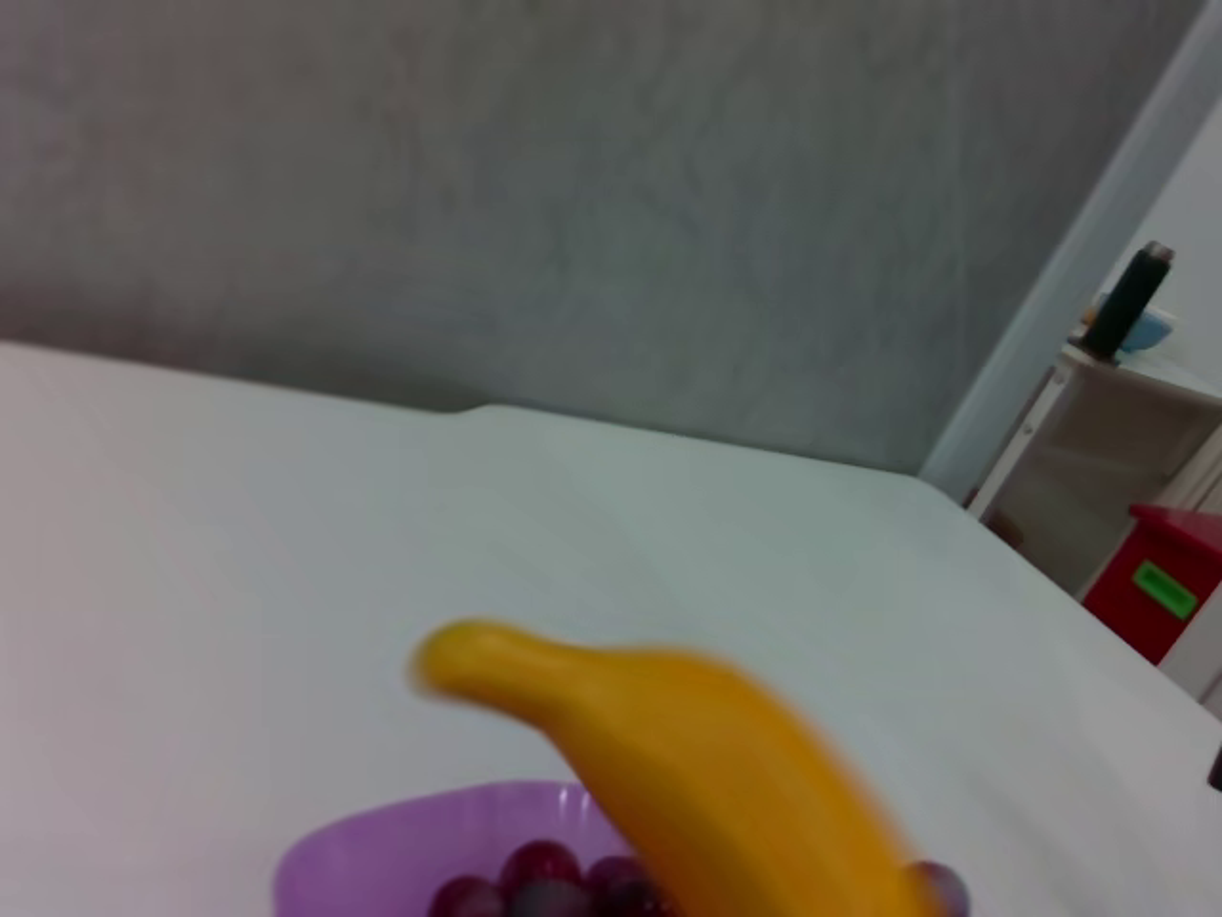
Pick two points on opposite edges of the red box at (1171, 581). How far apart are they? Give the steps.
Real size ≈ 12.3 cm
Opposite edges: (1116, 552), (1205, 599)
Apparent size = √((1205 − 1116)² + (599 − 552)²) = 101 px
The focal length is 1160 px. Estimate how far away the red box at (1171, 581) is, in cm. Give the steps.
Distance from the camera = focal length × real size / apparent size = 1160 × 12.3 / 101 = 141.3 cm
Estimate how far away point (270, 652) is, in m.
0.376
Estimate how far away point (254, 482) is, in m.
0.460
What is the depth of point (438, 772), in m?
0.358
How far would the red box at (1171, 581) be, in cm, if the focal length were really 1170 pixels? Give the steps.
Distance from the camera = focal length × real size / apparent size = 1170 × 12.3 / 101 = 142.5 cm
